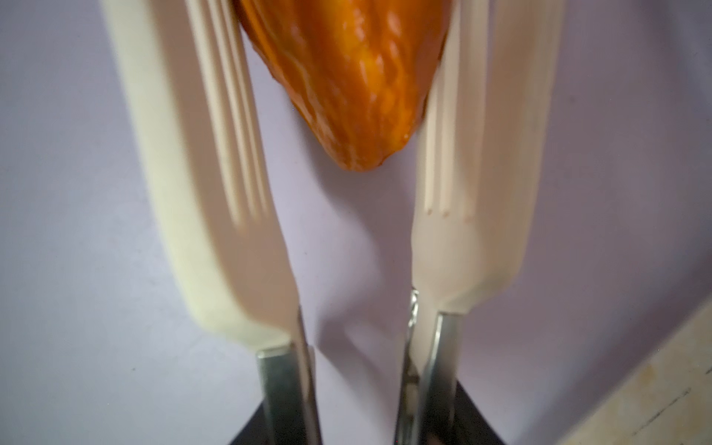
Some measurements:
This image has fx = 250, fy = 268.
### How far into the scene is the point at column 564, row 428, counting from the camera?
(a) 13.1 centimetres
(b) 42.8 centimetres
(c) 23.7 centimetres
(a) 13.1 centimetres

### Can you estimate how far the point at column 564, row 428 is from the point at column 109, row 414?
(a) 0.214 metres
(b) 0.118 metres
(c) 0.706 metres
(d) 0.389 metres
(a) 0.214 metres

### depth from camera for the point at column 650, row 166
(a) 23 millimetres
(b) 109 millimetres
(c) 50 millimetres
(b) 109 millimetres

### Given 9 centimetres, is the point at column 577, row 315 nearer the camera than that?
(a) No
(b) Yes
(a) No

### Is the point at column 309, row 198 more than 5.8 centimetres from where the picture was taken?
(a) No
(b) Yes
(b) Yes

